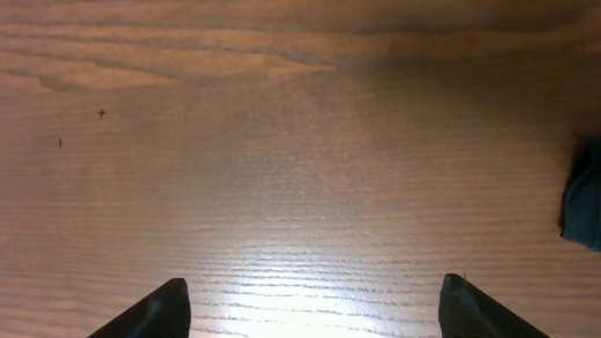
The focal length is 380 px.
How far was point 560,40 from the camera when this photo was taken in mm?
207

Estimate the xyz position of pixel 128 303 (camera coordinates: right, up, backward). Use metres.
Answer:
(-0.116, -0.092, -0.256)

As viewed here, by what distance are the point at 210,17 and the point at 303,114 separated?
0.293 feet

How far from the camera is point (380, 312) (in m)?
0.23

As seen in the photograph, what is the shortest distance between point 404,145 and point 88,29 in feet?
0.75

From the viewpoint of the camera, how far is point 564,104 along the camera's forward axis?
207mm

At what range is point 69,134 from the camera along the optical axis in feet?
0.86

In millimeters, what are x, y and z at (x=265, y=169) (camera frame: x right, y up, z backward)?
(-22, 0, -239)

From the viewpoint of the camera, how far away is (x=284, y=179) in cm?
23.7

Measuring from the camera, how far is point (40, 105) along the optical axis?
0.878 feet

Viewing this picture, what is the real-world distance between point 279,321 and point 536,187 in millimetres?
174

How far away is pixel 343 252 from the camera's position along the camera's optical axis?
230 millimetres

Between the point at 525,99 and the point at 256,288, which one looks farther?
the point at 256,288

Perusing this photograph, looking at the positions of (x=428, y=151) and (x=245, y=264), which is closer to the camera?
(x=428, y=151)

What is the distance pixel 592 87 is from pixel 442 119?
8.4cm

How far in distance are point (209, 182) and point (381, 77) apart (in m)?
0.13

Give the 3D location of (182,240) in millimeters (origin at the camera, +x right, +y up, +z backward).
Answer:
(-77, -47, -249)

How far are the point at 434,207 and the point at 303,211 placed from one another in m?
0.08

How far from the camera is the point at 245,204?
0.24 metres

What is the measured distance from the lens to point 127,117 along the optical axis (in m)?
0.26
